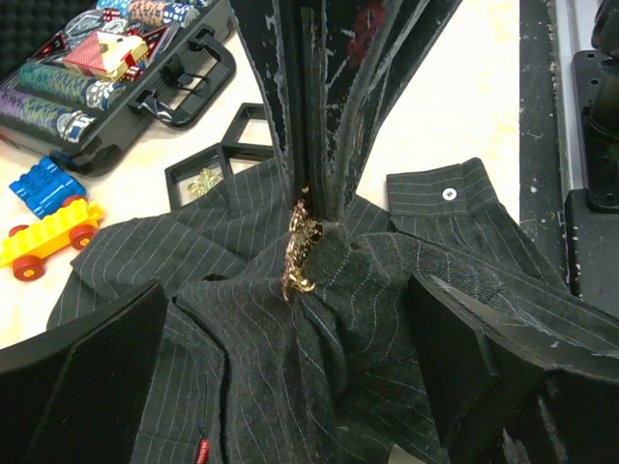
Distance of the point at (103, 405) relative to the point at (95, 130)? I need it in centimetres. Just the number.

43.8

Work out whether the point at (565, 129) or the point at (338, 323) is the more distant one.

point at (565, 129)

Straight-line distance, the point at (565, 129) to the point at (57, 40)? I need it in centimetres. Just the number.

63.7

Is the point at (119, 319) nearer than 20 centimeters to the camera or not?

yes

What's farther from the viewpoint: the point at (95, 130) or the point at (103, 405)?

point at (95, 130)

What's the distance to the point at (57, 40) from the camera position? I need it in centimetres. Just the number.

56.2

